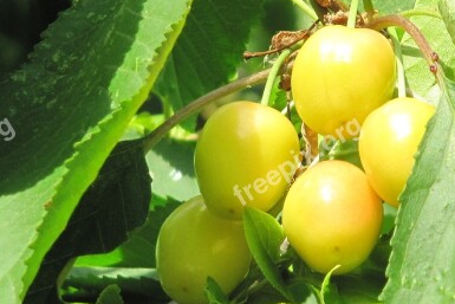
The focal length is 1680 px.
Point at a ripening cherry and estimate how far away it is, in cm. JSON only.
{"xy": [246, 157], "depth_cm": 27.8}
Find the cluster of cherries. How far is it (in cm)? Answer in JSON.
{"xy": [274, 162], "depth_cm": 28.0}
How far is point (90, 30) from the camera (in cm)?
28.1
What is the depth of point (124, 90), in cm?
25.8
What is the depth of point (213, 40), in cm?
35.9
